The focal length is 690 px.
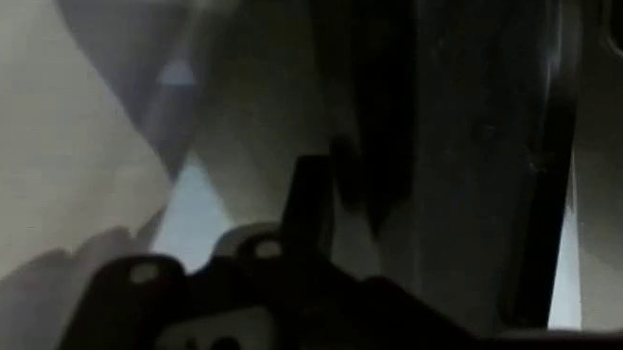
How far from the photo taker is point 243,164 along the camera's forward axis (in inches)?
6.76

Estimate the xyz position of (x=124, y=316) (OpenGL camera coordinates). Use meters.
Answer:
(-0.026, -0.019, -0.102)

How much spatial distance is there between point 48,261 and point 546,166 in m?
0.40

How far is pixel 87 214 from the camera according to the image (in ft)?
0.43

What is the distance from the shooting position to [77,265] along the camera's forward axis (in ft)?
0.43

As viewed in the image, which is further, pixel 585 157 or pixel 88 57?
pixel 585 157

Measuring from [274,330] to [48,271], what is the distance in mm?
40

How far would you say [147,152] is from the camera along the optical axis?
143mm

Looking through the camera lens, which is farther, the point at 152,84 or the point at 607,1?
the point at 607,1

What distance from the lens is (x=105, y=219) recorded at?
13.6cm

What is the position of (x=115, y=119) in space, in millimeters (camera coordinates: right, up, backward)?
(-37, 11, -138)

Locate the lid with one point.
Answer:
(479, 61)

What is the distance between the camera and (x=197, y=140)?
0.16m

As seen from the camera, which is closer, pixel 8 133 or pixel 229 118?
pixel 8 133

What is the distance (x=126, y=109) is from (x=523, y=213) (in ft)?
1.13

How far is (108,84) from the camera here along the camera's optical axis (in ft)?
0.45

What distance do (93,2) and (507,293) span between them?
33.6cm

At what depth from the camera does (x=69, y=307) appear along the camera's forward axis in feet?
0.42
